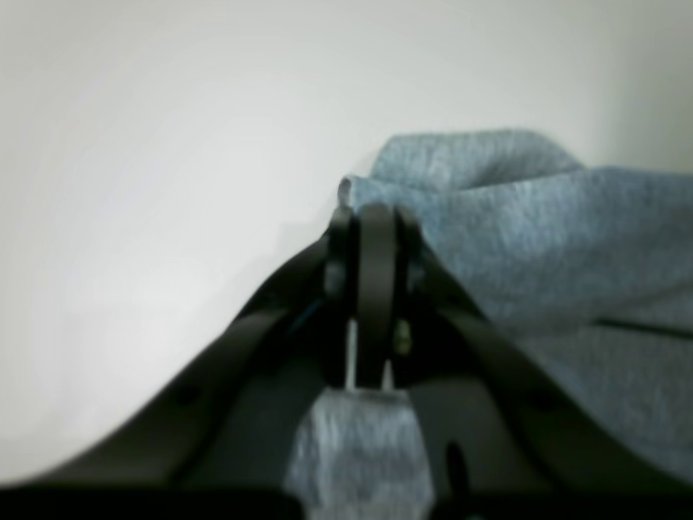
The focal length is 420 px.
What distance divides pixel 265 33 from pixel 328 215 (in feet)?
0.303

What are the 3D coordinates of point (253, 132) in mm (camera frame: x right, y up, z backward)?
(-43, 59, -200)

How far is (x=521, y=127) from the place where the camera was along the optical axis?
0.195 meters

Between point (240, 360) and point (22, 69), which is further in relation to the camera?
point (22, 69)

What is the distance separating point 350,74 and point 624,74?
132 millimetres

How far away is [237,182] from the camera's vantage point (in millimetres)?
199

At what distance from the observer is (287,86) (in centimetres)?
20.1

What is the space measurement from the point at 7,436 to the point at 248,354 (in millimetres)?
194

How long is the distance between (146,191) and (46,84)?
0.071m

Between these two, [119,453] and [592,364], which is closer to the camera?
[119,453]

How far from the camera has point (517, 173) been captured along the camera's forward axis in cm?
17.7

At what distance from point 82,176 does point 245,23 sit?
10.4cm

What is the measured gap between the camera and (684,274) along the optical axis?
0.166 metres

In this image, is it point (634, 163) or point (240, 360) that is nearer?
point (240, 360)

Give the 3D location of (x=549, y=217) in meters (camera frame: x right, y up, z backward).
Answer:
(0.081, 0.017, -0.164)

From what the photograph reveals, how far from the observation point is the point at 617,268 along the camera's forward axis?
16.5cm

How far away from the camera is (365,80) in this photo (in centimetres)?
19.9

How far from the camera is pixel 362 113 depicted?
0.199 meters

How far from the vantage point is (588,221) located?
164 millimetres

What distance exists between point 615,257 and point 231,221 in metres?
0.166

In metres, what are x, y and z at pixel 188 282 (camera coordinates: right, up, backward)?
(-0.071, -0.010, -0.198)
